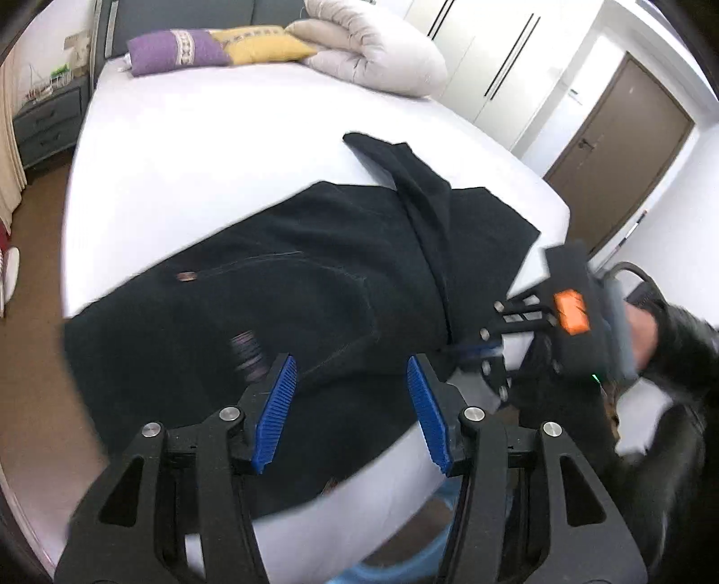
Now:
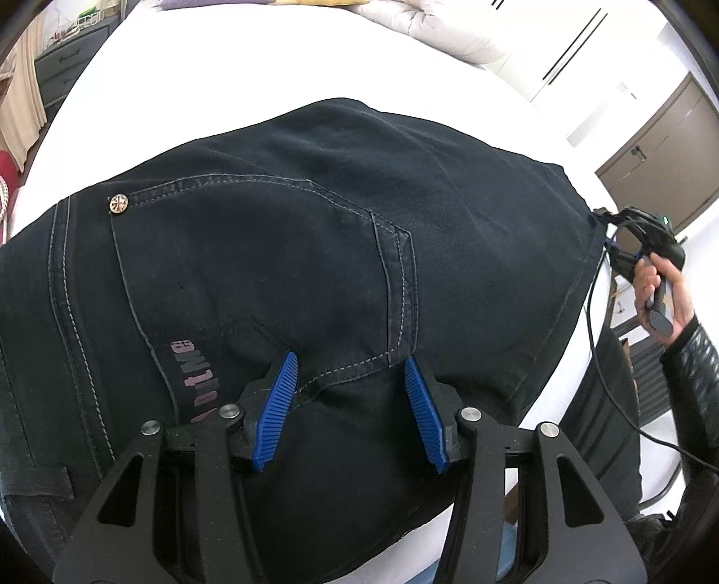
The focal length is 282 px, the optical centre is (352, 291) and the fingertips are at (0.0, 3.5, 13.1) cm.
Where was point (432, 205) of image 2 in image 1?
[380, 257]
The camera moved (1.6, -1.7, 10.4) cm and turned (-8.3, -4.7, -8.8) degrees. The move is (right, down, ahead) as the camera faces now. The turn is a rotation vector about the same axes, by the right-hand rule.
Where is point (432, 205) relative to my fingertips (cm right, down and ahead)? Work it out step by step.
Same point in image 1: (380, 257)
Lens distortion: too large to triangulate
Depth ≈ 19.2 cm
Right of the camera ≈ 5.7 cm
Down from the camera ≈ -6.2 cm
Offset = (right, down, depth) − fingertips = (5.7, -6.2, 19.2) − (0.0, 3.5, 13.1) = (5.7, -9.7, 6.1) cm
Between the fingers? no
